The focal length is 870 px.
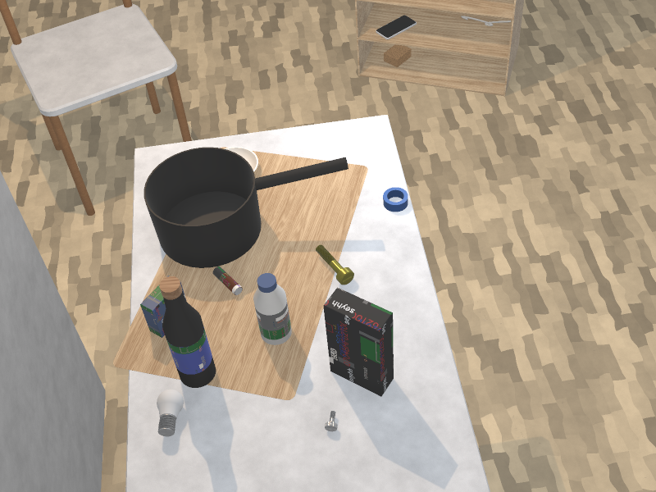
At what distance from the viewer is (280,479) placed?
1294 millimetres

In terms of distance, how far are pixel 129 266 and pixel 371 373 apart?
62.57 inches

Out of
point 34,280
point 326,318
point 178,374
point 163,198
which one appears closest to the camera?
point 326,318

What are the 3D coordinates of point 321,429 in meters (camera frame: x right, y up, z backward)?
(-0.009, -0.283, -1.345)

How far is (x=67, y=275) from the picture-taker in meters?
2.75

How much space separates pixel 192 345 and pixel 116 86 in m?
1.52

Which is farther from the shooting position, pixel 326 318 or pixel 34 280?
pixel 34 280

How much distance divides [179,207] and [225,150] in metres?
0.16

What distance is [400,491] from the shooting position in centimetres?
126.9

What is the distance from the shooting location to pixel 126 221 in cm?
289.6

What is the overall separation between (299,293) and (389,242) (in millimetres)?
195

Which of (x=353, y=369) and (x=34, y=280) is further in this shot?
(x=34, y=280)

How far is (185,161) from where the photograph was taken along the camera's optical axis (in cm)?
163.0

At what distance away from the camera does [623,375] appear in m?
2.39

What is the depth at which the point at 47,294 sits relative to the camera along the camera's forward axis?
2026 mm

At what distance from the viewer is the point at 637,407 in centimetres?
232.2

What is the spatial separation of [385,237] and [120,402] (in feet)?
3.85

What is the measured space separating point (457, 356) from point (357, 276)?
1.01 m

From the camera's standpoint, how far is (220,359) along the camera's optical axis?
144.2cm

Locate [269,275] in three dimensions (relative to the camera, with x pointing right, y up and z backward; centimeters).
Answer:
(-9.3, -4.6, -137.3)

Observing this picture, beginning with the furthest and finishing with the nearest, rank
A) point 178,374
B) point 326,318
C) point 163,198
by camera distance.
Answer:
point 163,198, point 178,374, point 326,318

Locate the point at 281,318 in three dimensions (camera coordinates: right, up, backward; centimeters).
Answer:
(-7.5, -11.7, -140.8)
